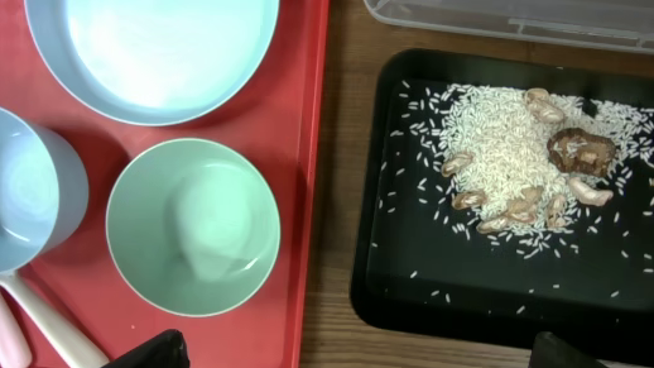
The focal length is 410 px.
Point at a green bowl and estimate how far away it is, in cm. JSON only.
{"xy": [191, 215], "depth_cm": 31.5}
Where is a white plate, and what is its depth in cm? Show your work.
Pixel: (152, 39)
Edges: (39, 50), (265, 50)
Size in pixels = 265 − 39 = 226 px
True size ≈ 16.4 cm
Distance = focal length × true size / size in pixels = 410 × 16.4 / 226 = 29.8 cm
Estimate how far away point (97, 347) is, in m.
0.331
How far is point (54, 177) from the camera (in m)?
0.274
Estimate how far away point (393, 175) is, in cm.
30.4
